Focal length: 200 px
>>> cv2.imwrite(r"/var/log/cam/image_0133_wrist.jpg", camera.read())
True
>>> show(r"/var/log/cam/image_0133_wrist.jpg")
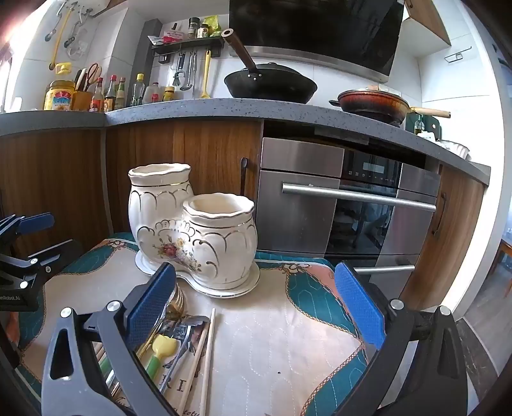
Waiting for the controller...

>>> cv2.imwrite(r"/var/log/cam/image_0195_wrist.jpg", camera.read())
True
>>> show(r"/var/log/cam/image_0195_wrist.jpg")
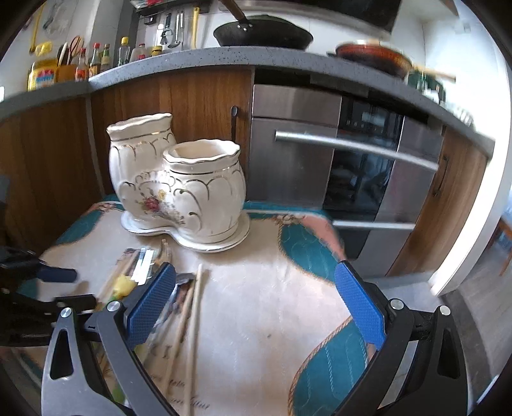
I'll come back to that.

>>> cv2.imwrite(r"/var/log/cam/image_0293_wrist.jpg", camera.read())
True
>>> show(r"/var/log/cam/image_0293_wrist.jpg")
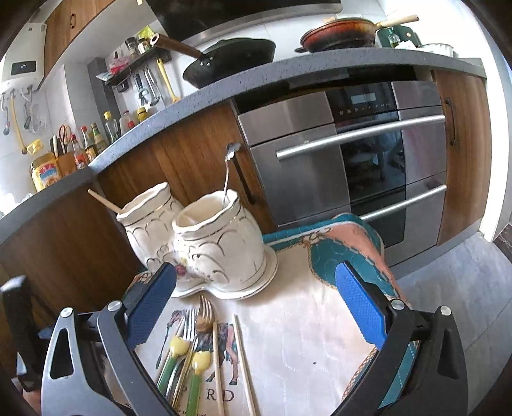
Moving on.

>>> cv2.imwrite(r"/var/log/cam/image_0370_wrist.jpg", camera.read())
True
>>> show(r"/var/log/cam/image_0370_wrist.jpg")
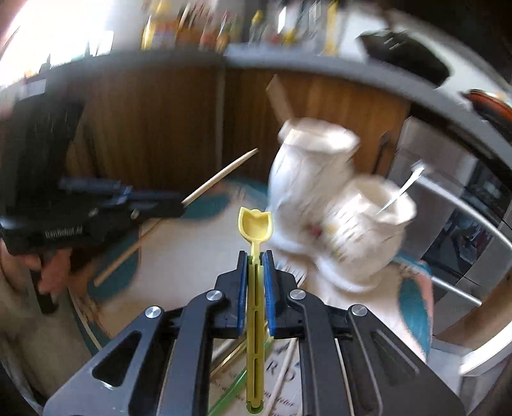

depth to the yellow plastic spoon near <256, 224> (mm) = 138
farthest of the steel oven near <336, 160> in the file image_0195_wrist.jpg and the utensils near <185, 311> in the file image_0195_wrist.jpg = steel oven
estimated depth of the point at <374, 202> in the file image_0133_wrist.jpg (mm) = 423
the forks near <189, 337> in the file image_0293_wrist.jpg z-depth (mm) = 196
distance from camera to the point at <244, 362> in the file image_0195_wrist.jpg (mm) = 121
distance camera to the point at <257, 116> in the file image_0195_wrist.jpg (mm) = 401
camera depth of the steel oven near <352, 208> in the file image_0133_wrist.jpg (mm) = 475
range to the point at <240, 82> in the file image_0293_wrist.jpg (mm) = 333
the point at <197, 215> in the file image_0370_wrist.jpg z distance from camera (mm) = 304
